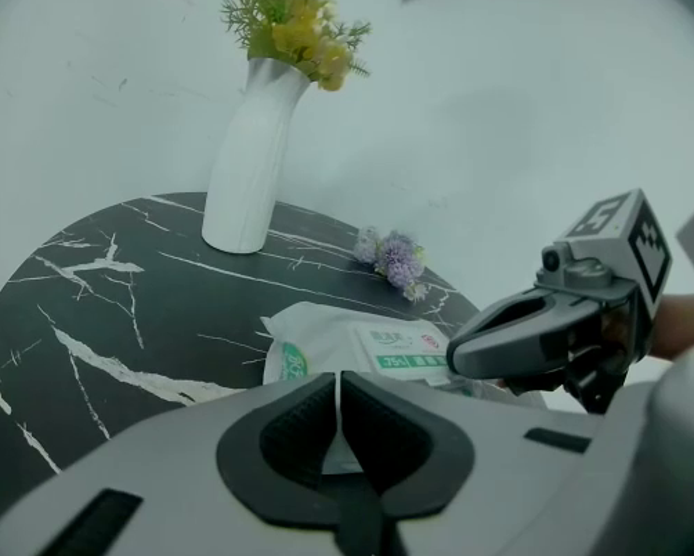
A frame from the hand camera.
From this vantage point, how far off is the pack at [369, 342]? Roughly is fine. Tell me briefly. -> The estimated depth of the pack at [369, 342] from the camera is 142 mm.
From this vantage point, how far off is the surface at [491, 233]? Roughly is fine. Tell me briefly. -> The estimated depth of the surface at [491, 233] from the camera is 512 mm.
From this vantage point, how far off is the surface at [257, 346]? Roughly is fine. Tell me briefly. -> The estimated depth of the surface at [257, 346] from the camera is 161 mm.
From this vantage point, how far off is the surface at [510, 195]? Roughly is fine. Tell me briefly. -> The estimated depth of the surface at [510, 195] from the camera is 464 mm.
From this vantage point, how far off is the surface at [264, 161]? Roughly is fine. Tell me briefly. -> The estimated depth of the surface at [264, 161] from the camera is 214 mm.
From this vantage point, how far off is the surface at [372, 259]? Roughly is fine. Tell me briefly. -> The estimated depth of the surface at [372, 259] from the camera is 407 mm.
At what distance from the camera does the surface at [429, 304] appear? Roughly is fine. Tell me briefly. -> The estimated depth of the surface at [429, 304] from the camera is 387 mm.
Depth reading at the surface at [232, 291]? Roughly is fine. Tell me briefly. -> From the lens, the surface at [232, 291] is about 201 mm away.
